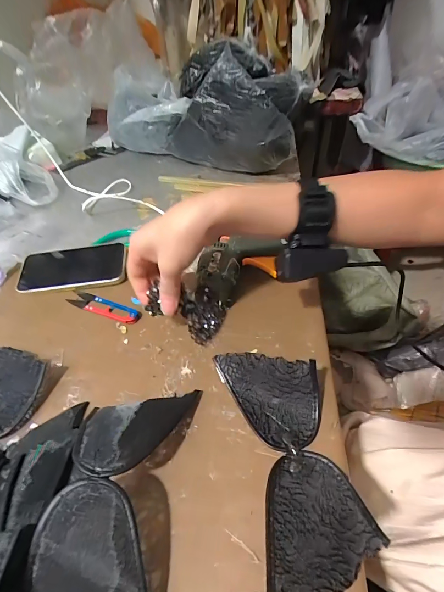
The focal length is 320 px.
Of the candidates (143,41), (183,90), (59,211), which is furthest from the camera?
(143,41)

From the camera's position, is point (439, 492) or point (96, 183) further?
point (96, 183)

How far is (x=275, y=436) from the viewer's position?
0.302 metres

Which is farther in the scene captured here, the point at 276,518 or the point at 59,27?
the point at 59,27

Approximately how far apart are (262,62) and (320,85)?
0.546ft

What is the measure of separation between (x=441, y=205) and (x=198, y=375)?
0.292 m

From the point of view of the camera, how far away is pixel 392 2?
88.6cm

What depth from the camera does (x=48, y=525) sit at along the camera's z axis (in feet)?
0.753

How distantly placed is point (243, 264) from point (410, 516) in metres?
0.347

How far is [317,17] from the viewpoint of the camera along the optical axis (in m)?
0.776

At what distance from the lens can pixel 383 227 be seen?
316 mm

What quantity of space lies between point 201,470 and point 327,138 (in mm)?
1065

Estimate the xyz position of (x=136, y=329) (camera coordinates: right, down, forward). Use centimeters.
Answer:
(-10.9, 4.2, 40.8)

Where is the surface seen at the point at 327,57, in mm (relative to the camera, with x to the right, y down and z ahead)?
(321, -726, 977)

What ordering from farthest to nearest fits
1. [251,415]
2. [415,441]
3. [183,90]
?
1. [183,90]
2. [415,441]
3. [251,415]

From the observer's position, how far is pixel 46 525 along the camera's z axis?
0.755 ft

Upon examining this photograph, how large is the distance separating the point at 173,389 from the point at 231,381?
0.208ft

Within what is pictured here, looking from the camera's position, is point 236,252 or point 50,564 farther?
point 236,252

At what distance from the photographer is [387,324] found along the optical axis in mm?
945

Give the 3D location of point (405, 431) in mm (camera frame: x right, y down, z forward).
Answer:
(231, 170, 403)

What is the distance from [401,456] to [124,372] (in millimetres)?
338

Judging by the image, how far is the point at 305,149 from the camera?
1036mm

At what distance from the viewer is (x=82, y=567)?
0.725ft
